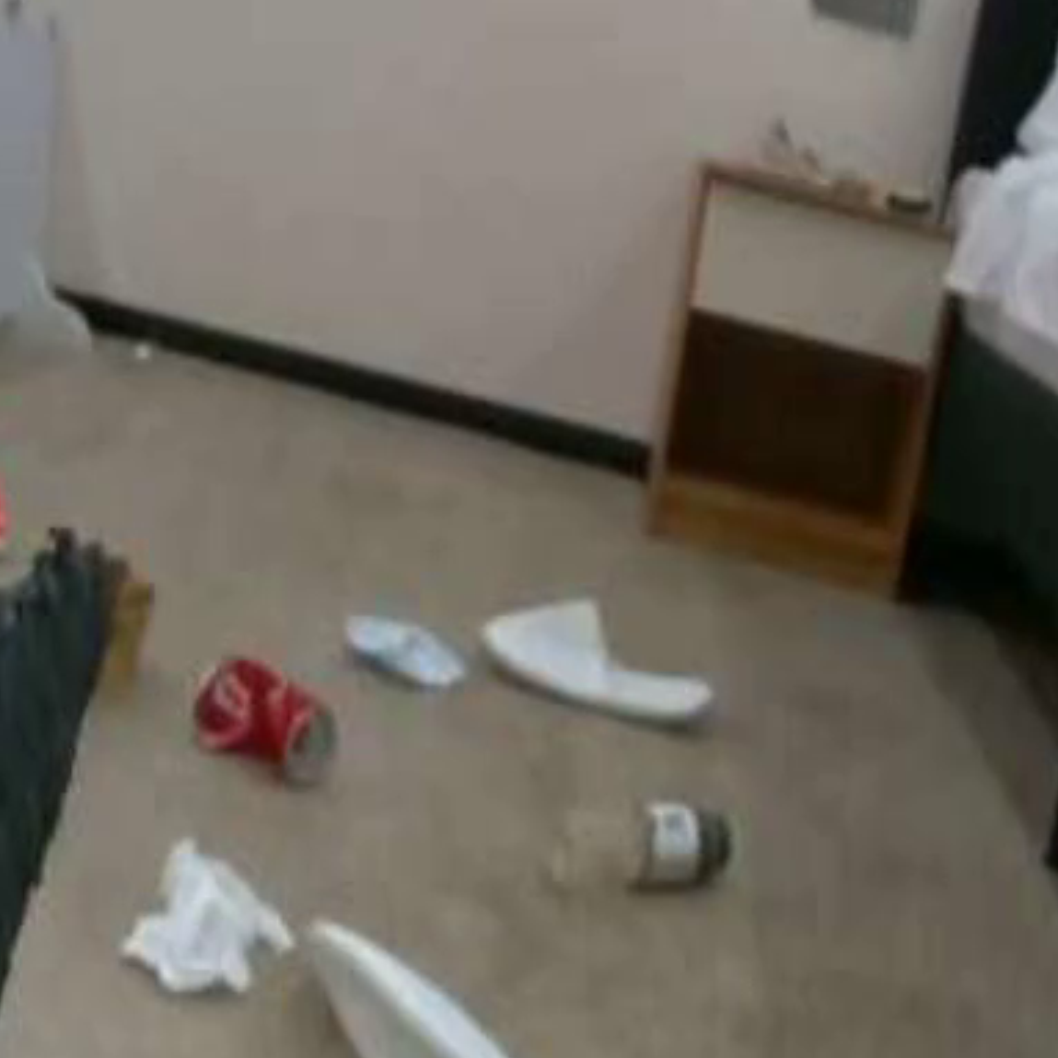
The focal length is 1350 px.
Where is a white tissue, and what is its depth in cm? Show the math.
Pixel: (216, 921)
Endpoints: (163, 984), (244, 883)
Size in pixels = sqrt((244 - 163)^2 + (984 - 883)^2) = 129 px
Actual size: about 8.8 cm
Depth = focal length * actual size / size in pixels = 1350 * 8.8 / 129 = 92.1 cm
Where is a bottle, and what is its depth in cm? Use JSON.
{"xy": [667, 846], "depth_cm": 117.0}
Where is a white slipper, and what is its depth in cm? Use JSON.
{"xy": [410, 1031], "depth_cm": 87.0}
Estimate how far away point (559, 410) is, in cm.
242.9
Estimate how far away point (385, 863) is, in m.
1.130
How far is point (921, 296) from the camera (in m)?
2.028
